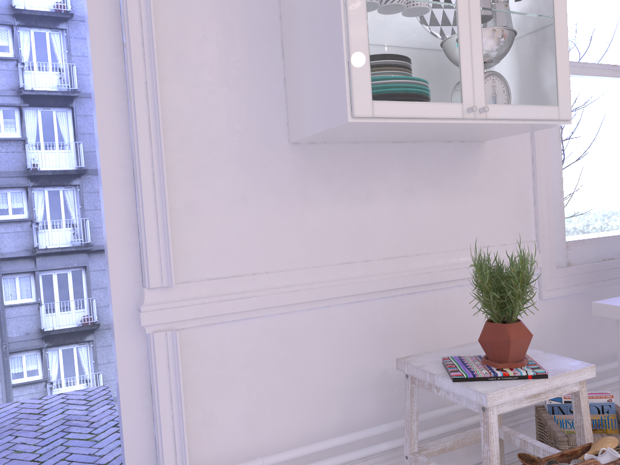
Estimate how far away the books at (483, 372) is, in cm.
150.5
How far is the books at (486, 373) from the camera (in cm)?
150.5
